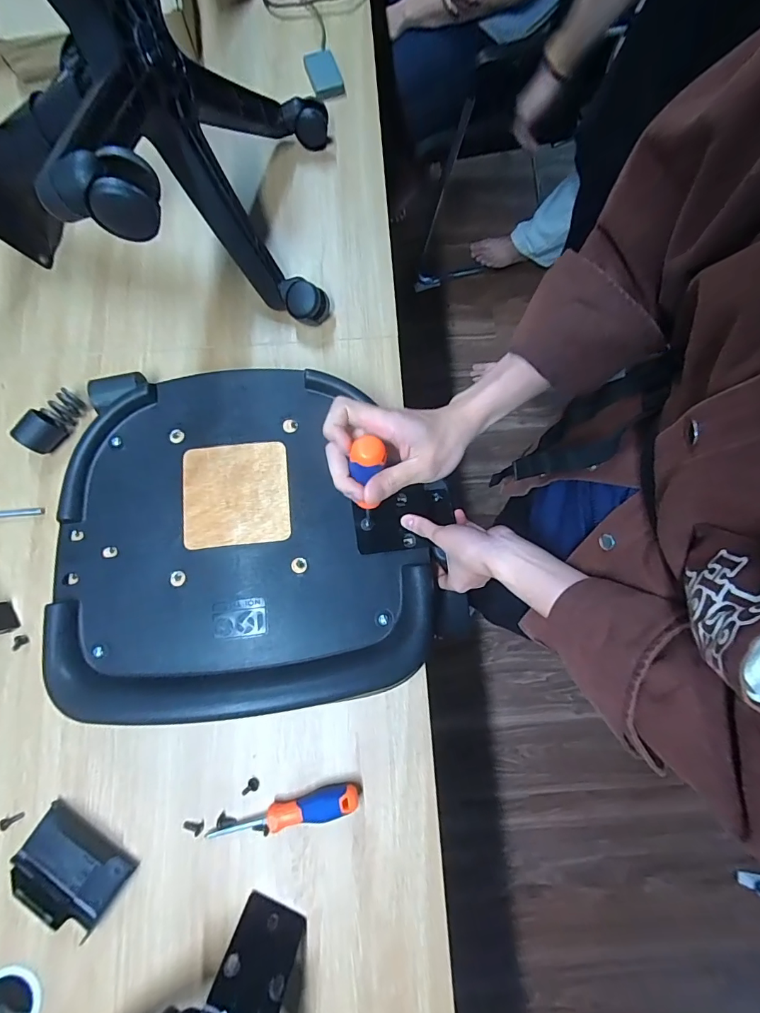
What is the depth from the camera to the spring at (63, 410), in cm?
59.4
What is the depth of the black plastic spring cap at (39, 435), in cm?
58.8
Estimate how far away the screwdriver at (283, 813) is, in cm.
50.3
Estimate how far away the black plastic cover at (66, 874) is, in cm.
49.4
